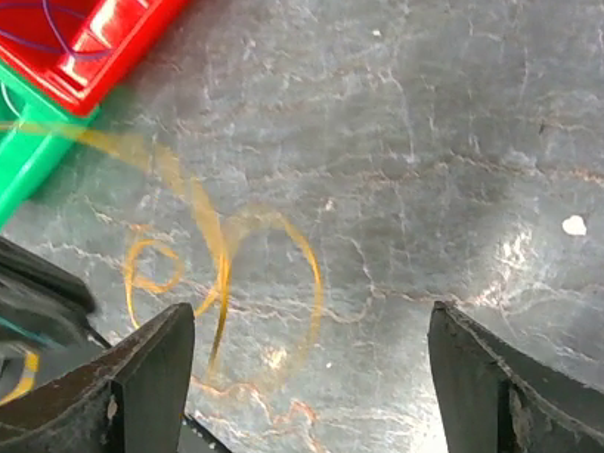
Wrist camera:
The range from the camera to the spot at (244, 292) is 269 mm.
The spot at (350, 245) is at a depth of 235 mm.
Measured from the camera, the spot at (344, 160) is 242 mm away.
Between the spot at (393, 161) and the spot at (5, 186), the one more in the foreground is the spot at (393, 161).
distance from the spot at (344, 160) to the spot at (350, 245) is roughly 36 mm
